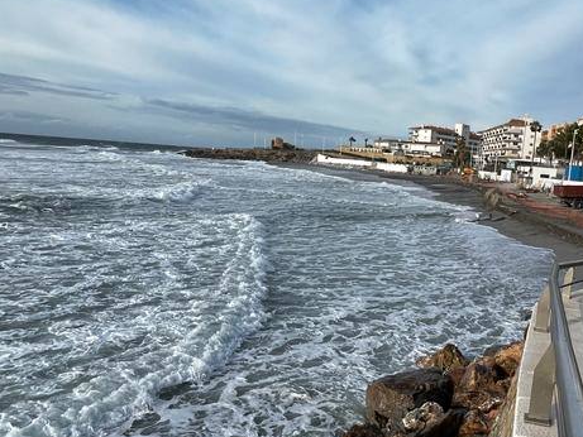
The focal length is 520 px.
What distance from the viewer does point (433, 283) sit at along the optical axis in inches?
640

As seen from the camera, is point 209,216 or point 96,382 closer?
point 96,382

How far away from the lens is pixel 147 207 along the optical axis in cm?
3350

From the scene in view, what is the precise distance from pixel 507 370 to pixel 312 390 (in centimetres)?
332

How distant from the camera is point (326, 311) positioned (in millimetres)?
13349

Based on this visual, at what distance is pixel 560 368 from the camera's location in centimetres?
238

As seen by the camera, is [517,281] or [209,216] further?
[209,216]

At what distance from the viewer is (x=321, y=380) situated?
30.3 ft

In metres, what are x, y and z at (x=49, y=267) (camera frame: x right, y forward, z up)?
(-6.79, 17.50, -1.61)

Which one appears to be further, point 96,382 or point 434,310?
point 434,310

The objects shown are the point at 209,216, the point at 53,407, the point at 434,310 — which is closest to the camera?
the point at 53,407

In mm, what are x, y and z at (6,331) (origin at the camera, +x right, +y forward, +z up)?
(-5385, 11773, -2359)

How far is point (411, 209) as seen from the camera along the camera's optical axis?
1586 inches

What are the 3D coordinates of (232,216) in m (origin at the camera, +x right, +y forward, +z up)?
(-2.96, 31.65, -0.09)

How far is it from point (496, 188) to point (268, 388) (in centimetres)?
5357

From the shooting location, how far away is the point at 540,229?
98.2ft

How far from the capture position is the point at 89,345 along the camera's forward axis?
10914 millimetres

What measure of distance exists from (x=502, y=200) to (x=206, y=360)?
134ft

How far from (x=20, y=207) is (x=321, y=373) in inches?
975

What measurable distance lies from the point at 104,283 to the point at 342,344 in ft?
25.2

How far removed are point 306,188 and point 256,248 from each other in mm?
35889

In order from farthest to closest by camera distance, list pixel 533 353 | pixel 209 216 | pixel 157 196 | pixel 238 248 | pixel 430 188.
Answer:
pixel 430 188, pixel 157 196, pixel 209 216, pixel 238 248, pixel 533 353

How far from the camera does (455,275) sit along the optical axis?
17.3m
